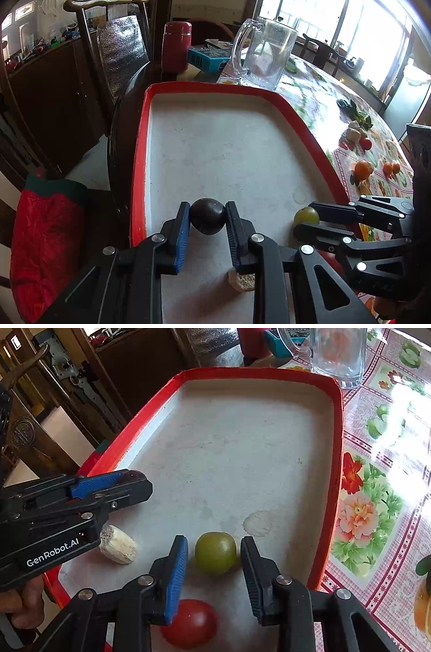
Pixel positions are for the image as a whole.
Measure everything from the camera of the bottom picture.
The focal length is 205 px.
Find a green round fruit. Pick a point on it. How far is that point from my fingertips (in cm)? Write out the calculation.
Where the fingertips would meet: at (214, 545), depth: about 12.9 cm
Green round fruit: at (215, 553), depth: about 11.2 cm
Forward = object depth - fingertip depth = 11.2 - 12.9 = -1.7 cm
Right of the fingertips: about 0.1 cm
Down from the fingertips: about 0.0 cm
Distance = sqrt(forward^2 + right^2 + down^2) = sqrt((-1.7)^2 + 0.1^2 + 0.0^2) = 1.7 cm
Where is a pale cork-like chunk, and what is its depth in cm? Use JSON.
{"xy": [119, 549], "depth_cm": 13.2}
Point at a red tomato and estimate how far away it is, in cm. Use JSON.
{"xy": [191, 624], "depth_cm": 8.8}
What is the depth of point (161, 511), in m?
0.16
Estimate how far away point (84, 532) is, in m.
0.09
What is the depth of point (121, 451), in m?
0.20
